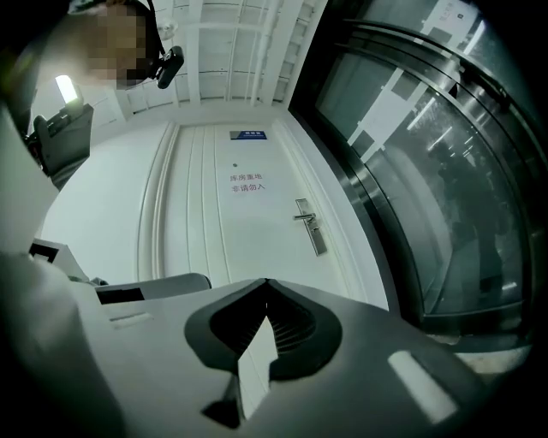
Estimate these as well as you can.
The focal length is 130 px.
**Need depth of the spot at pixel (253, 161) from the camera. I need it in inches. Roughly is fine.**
33 in

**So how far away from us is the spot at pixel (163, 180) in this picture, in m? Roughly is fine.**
0.60 m

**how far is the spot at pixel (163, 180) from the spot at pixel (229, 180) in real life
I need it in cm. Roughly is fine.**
40 cm

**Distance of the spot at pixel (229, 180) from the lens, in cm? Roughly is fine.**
72 cm

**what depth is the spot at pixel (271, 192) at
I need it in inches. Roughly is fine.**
30 in

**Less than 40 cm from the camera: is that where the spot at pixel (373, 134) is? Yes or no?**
No

